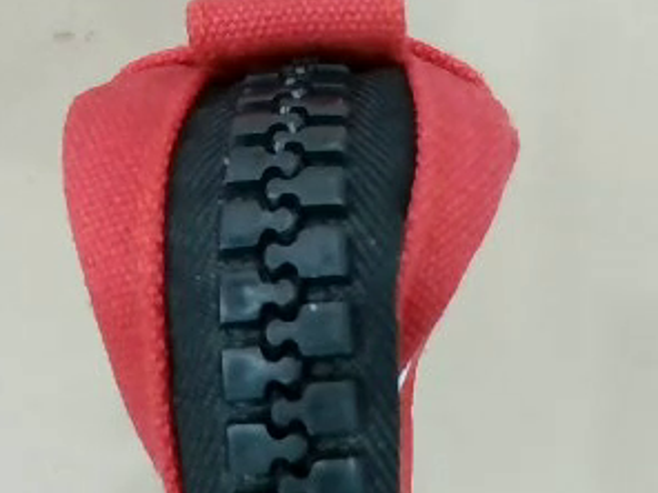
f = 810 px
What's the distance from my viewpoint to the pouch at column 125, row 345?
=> The camera is 0.093 m from the pouch at column 125, row 345.
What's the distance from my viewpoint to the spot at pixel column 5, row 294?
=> The camera is 0.385 m from the spot at pixel column 5, row 294.
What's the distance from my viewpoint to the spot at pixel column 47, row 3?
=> The camera is 0.368 m from the spot at pixel column 47, row 3.
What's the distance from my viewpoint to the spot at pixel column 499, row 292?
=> The camera is 0.389 m from the spot at pixel column 499, row 292.
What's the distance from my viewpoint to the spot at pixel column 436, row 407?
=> The camera is 0.395 m from the spot at pixel column 436, row 407.
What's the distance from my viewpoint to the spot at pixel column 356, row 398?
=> The camera is 0.080 m from the spot at pixel column 356, row 398.
